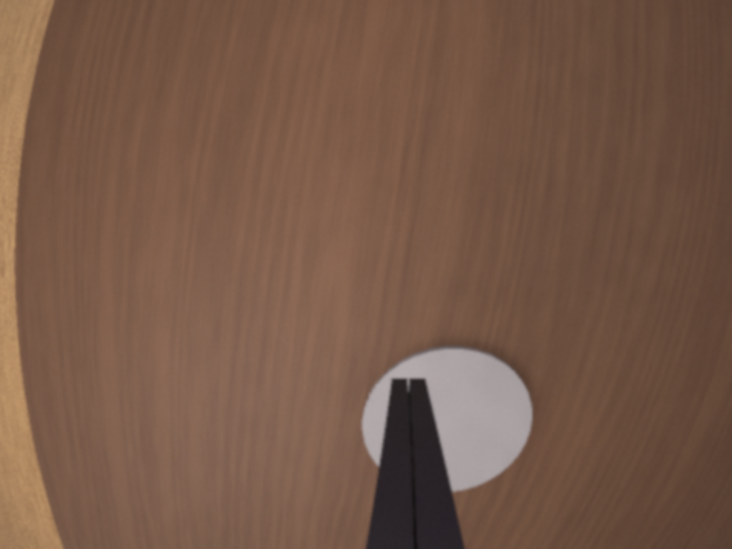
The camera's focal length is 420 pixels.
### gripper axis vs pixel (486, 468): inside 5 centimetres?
No

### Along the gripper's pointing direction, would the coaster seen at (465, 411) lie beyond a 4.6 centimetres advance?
No

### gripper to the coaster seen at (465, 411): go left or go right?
Right

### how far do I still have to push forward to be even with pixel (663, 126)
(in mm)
96 millimetres

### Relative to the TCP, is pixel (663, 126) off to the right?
Yes

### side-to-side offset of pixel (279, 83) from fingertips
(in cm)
Left 5.9 centimetres

